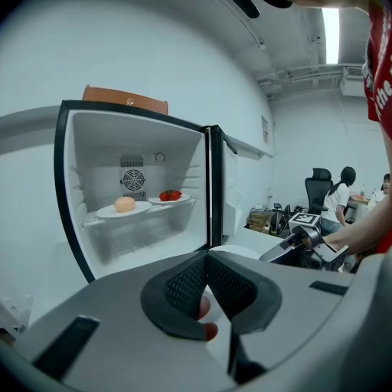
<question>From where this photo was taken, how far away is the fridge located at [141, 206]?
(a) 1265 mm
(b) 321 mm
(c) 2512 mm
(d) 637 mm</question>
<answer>(b)</answer>
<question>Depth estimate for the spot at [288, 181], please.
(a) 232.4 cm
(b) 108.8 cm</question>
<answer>(a)</answer>
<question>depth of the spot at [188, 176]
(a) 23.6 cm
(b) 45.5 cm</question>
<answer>(b)</answer>
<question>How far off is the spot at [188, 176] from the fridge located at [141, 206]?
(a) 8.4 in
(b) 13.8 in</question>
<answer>(a)</answer>
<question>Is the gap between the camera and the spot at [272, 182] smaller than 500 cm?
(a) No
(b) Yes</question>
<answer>(b)</answer>
